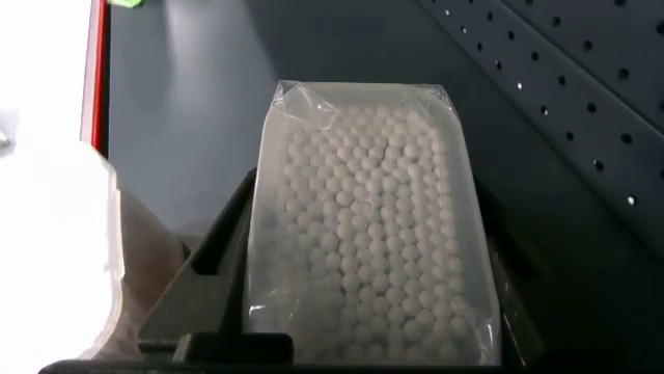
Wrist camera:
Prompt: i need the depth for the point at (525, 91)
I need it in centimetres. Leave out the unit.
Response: 24.7

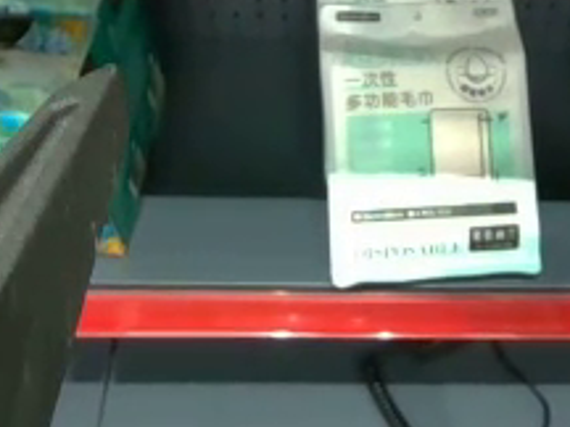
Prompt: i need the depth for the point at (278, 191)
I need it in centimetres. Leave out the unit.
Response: 78.8

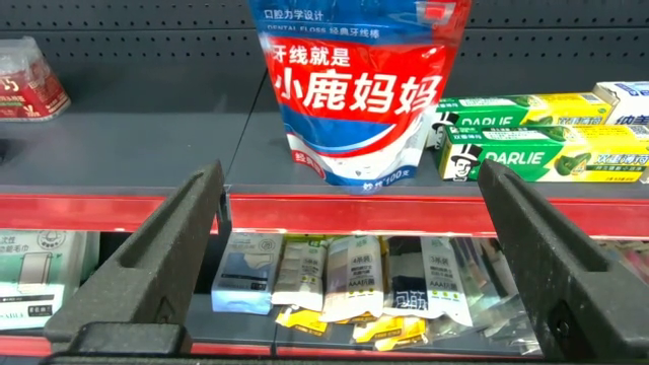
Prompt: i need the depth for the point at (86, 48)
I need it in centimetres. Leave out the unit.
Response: 55.0

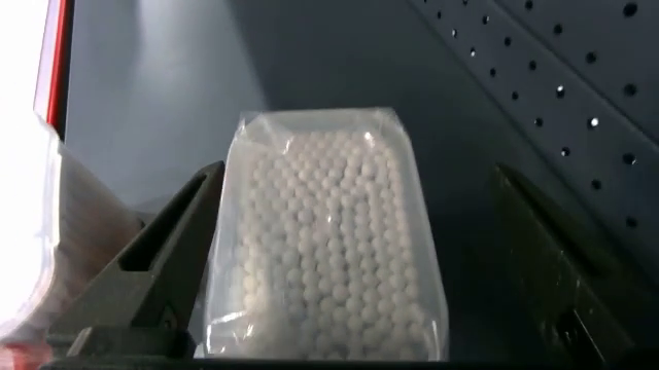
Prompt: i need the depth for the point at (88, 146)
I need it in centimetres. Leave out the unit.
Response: 21.9

